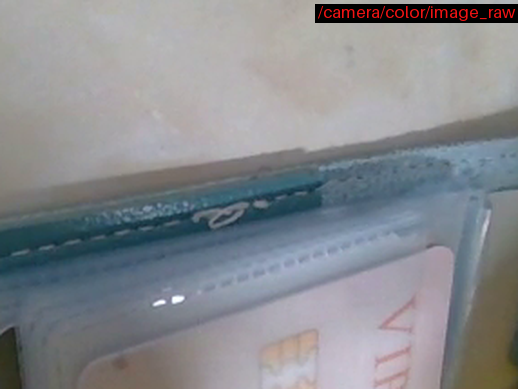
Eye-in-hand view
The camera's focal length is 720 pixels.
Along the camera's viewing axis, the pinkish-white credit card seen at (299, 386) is 9.1 centimetres out.
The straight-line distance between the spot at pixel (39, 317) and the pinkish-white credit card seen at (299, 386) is 3.7 centimetres.
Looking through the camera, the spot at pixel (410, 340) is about 10.0 centimetres away.
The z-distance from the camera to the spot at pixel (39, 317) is 6.9 centimetres.
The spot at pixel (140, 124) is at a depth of 8.1 centimetres.
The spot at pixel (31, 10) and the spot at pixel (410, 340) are 6.5 centimetres apart.
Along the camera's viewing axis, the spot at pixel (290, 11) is 8.8 centimetres out.
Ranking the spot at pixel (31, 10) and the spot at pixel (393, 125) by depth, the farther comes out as the spot at pixel (393, 125).
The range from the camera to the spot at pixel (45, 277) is 7.3 centimetres.
